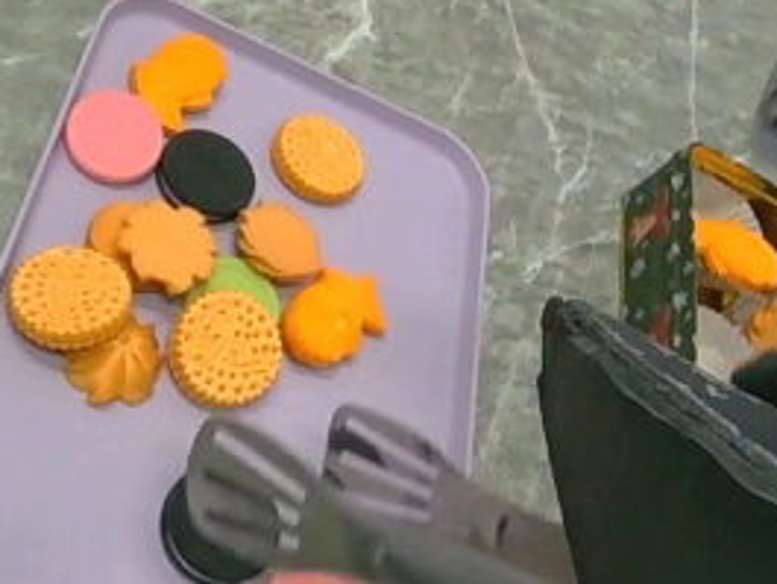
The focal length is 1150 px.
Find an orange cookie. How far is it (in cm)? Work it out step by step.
Position in the image: (230, 350)
Edge pixels: (171, 349), (282, 349)
Size in the image = 282 - 171 = 111 px
Actual size ≈ 4.8 cm
Distance = focal length · actual size / size in the image = 1150 · 4.8 / 111 = 49.7 cm
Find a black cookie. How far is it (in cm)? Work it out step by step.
Position in the image: (203, 171)
Edge pixels: (165, 153), (251, 196)
Size in the image = √((251 - 165)² + (196 - 153)²) = 96 px
Actual size ≈ 4.4 cm
Distance = focal length · actual size / size in the image = 1150 · 4.4 / 96 = 52.7 cm
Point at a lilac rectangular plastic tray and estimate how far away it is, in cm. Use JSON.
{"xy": [39, 488], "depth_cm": 42.3}
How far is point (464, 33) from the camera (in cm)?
68.7
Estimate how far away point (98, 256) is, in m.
0.464
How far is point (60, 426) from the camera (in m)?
0.439
